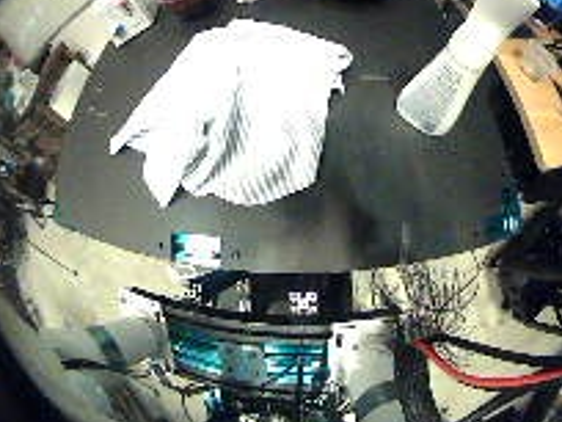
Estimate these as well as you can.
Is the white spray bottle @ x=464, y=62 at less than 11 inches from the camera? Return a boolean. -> true
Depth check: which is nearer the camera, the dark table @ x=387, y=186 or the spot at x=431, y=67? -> spot at x=431, y=67
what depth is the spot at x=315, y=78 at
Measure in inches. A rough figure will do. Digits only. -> 11
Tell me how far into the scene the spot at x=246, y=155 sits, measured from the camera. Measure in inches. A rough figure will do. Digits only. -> 12
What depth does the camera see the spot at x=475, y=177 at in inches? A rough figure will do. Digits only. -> 10
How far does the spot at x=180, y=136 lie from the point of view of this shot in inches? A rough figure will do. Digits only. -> 11
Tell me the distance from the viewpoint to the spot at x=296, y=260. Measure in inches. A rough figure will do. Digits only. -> 12
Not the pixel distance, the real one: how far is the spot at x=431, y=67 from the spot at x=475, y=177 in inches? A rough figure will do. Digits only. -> 8
